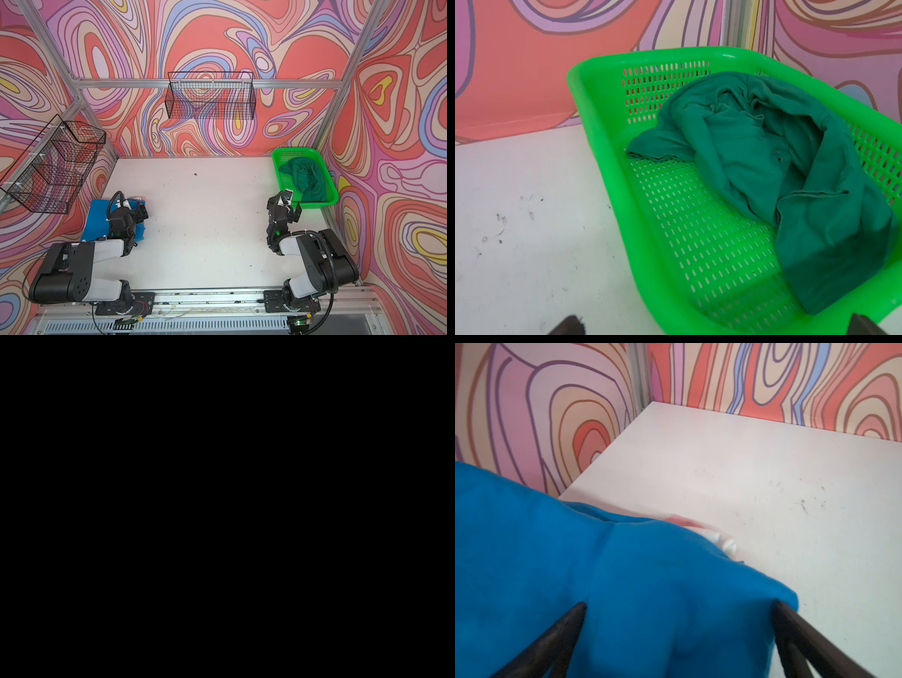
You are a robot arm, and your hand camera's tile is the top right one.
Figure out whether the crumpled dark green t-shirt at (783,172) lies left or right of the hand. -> Right, I think.
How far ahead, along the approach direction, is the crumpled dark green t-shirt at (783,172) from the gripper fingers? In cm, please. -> The crumpled dark green t-shirt at (783,172): 19.1 centimetres.
